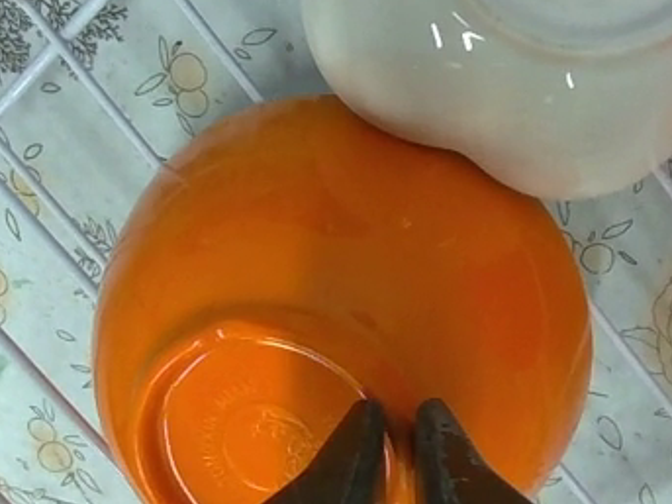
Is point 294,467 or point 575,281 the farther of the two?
point 575,281

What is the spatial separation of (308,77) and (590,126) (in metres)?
0.096

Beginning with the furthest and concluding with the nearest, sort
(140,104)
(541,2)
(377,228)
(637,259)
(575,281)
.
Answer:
1. (140,104)
2. (637,259)
3. (575,281)
4. (377,228)
5. (541,2)

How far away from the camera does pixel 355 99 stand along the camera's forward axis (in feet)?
0.499

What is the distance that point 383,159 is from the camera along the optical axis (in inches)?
6.30

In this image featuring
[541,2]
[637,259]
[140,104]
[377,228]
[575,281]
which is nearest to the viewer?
[541,2]

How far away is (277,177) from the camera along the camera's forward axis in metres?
0.158

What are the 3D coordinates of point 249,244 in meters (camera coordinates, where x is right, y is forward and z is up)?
(-0.015, 0.153, 0.001)

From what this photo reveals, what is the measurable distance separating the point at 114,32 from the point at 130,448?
0.384 feet

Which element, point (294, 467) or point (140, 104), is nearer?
point (294, 467)

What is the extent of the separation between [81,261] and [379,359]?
137mm

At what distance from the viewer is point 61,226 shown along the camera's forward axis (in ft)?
0.827

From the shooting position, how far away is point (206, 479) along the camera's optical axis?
0.528 ft

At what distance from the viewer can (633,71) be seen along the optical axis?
133mm

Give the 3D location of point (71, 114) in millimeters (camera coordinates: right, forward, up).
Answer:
(-71, 240, 37)

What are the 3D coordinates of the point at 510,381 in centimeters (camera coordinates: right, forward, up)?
(3.3, 15.6, -2.4)

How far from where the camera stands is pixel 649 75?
0.439ft

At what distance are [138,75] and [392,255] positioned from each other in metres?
0.112

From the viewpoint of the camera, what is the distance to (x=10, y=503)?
0.951 feet

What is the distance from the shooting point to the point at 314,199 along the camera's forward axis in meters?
0.155

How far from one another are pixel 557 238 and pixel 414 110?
0.157ft

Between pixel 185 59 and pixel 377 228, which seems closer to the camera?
pixel 377 228
